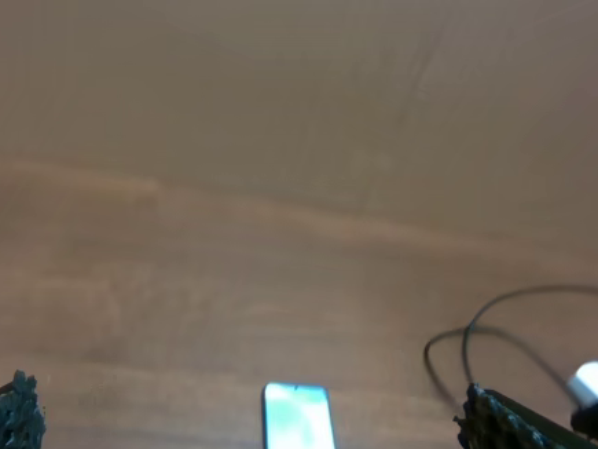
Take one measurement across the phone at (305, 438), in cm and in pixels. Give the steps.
Actual size ≈ 7.4 cm
Opposite edges: (265, 440), (333, 438)
Apparent size = √((333 − 265)² + (440 − 438)²) = 68 px
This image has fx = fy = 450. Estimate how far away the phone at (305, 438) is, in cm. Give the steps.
Depth = focal length × actual size ÷ apparent size = 450 × 7.4 ÷ 68 = 49.0 cm
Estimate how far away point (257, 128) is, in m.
0.72
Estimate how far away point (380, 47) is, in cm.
64.7
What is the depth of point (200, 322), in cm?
56.2
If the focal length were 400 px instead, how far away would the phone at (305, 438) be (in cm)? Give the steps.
Depth = focal length × actual size ÷ apparent size = 400 × 7.4 ÷ 68 = 43.5 cm
